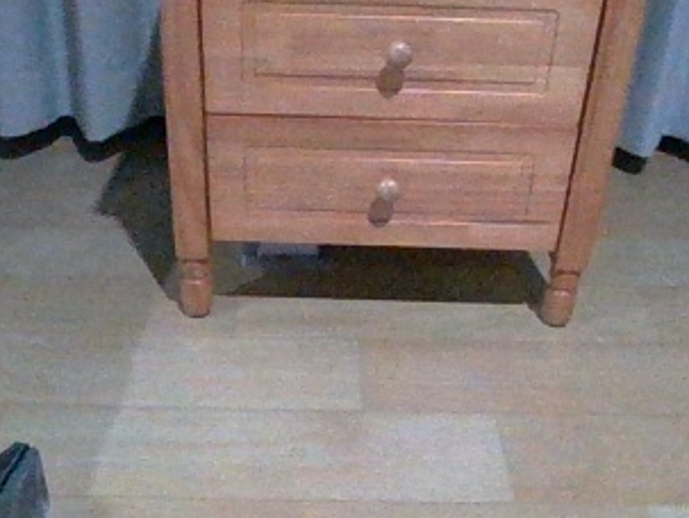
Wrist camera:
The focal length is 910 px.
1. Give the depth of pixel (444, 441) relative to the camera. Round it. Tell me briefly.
About 87 cm from the camera.
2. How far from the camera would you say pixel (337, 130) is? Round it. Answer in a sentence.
It's about 89 cm away.
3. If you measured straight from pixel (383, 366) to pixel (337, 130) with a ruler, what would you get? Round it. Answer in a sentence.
That's roughly 26 cm.
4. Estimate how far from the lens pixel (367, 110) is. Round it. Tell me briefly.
Looks like 88 cm.
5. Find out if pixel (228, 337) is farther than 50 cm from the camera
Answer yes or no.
yes
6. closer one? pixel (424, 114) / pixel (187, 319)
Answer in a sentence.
The closer one is pixel (424, 114).
